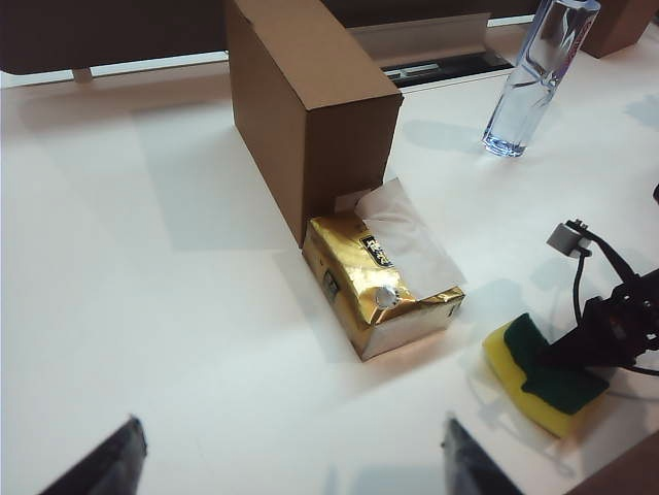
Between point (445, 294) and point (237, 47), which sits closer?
point (445, 294)

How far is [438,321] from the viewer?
1.433 feet

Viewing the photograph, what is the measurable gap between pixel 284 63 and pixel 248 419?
303 millimetres

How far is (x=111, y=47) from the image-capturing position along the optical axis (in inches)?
24.54

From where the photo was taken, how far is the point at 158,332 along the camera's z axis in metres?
0.419

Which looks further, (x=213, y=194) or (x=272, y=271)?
(x=213, y=194)

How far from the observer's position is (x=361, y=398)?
40.2 centimetres

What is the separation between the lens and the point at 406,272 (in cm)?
41.9

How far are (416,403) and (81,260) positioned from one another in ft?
1.133

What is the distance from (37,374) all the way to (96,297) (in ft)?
0.265

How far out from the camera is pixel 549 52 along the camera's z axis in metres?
0.550

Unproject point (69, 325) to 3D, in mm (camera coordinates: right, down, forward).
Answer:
(-236, 67, 413)

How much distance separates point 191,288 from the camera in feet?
1.489

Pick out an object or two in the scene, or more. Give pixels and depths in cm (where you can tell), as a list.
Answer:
- box (310,114): 37.6 cm
- tissue pack (386,290): 40.3 cm
- sponge (541,372): 42.1 cm
- mineral water bottle (530,77)

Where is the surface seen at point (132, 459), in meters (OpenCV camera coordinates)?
(-0.040, 0.041, 0.091)

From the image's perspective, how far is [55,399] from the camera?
371 millimetres

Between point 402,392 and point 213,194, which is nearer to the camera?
point 402,392

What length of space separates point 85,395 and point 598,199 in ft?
2.056
